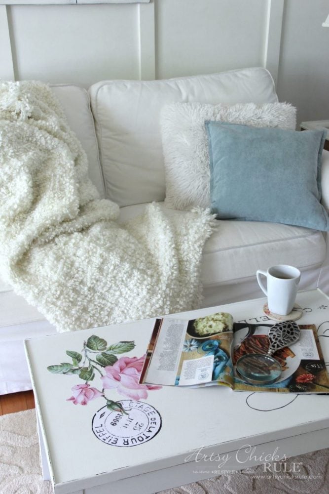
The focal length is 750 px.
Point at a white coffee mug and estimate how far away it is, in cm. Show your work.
Location: (280, 287)
Endpoints: (279, 264), (281, 314)
Size in the image = √((281 - 279)² + (314 - 264)²) = 50 px
Actual size ≈ 12.4 cm
Depth = focal length × actual size / size in the image = 750 × 12.4 / 50 = 186.0 cm
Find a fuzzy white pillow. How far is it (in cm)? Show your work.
Location: (196, 143)
Endpoints: (166, 174), (285, 102)
Size in the image = √((285 - 166)² + (174 - 102)²) = 139 px
Actual size ≈ 46.5 cm
Depth = focal length × actual size / size in the image = 750 × 46.5 / 139 = 250.9 cm
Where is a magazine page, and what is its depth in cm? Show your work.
Location: (190, 351)
Endpoints: (143, 365), (232, 341)
Size in the image = √((232 - 143)² + (365 - 341)²) = 92 px
Actual size ≈ 21.3 cm
Depth = focal length × actual size / size in the image = 750 × 21.3 / 92 = 173.6 cm
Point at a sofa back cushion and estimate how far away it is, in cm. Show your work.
Location: (142, 124)
Endpoints: (101, 159), (259, 67)
Size in the image = √((259 - 101)² + (159 - 67)²) = 183 px
Actual size ≈ 63.2 cm
Depth = focal length × actual size / size in the image = 750 × 63.2 / 183 = 259.0 cm
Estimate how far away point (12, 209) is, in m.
2.13
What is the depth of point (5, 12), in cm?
258.7
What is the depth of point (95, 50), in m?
2.80
